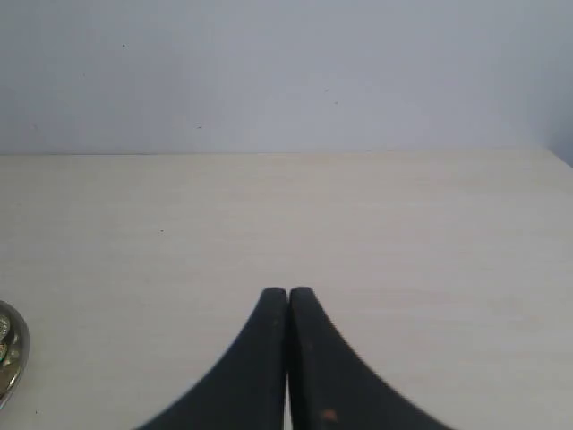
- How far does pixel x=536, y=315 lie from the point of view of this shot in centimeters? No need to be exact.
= 38
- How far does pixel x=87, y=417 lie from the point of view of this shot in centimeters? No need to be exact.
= 30
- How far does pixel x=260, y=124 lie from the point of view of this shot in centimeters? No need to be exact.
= 65
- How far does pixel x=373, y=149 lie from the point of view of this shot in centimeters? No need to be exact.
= 68
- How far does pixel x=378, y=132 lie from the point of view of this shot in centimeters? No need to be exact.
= 66
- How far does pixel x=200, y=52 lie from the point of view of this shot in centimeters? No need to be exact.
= 60
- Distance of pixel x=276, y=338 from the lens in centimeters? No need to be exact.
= 9
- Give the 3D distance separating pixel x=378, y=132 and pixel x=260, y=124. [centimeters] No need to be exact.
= 18
